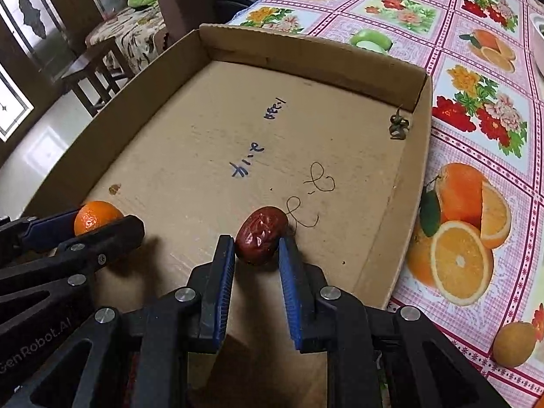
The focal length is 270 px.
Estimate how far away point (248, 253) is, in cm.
11.9
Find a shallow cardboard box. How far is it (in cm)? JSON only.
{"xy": [159, 151], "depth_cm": 18.7}
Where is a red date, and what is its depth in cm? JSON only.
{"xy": [258, 237], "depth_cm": 12.0}
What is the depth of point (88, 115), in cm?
183.7
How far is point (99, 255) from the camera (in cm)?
10.1
